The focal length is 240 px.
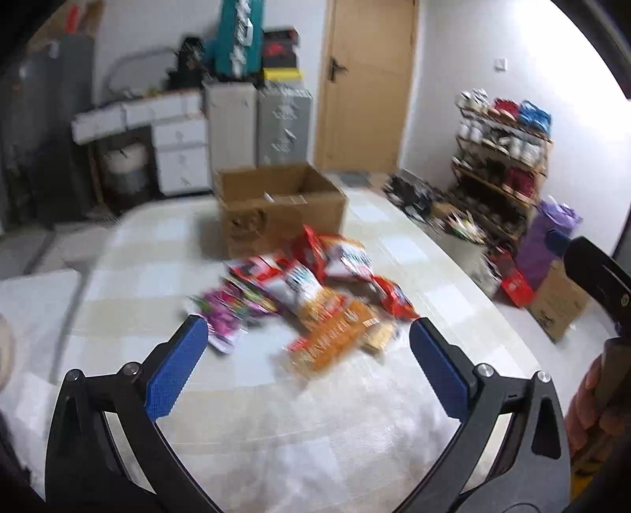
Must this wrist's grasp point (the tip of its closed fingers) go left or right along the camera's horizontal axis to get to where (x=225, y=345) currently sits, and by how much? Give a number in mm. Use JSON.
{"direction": "left", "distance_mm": 111}

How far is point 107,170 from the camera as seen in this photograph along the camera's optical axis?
134.0 cm

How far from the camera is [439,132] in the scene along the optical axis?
7.479 ft

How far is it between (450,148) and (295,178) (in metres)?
2.46

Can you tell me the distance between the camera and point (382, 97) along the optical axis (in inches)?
92.78

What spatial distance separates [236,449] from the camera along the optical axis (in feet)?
0.59

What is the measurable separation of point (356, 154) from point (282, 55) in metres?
1.59

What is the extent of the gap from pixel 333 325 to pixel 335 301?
4.2cm

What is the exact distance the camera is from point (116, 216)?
1566 mm

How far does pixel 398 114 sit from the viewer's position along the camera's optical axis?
257.3cm

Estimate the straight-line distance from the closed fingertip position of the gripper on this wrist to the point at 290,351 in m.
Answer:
0.19

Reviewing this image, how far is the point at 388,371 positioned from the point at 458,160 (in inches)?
90.00

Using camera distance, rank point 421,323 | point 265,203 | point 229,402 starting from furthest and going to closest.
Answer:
point 265,203, point 229,402, point 421,323

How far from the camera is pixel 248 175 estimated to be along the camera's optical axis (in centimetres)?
50.4

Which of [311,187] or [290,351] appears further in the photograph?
[311,187]

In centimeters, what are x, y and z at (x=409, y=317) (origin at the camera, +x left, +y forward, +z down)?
(-15.4, 34.3, 10.3)

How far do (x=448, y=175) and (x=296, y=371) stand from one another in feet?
8.98

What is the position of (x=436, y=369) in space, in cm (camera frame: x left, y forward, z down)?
(-5.1, 8.0, 4.8)

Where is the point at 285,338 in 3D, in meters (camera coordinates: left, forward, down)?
(0.033, 0.308, 0.117)

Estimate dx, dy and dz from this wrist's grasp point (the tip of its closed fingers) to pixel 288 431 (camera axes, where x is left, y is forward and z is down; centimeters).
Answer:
(2.3, 7.4, 15.9)

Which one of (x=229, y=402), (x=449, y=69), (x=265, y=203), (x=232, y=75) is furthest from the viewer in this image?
(x=449, y=69)

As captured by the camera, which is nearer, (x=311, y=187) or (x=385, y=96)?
(x=311, y=187)

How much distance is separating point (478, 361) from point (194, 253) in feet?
1.82

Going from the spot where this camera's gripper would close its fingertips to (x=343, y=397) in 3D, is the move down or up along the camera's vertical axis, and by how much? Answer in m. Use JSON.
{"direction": "down", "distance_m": 0.135}

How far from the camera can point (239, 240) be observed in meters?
0.40

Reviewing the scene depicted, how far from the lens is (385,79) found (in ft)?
7.24

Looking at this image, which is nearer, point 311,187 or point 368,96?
point 311,187
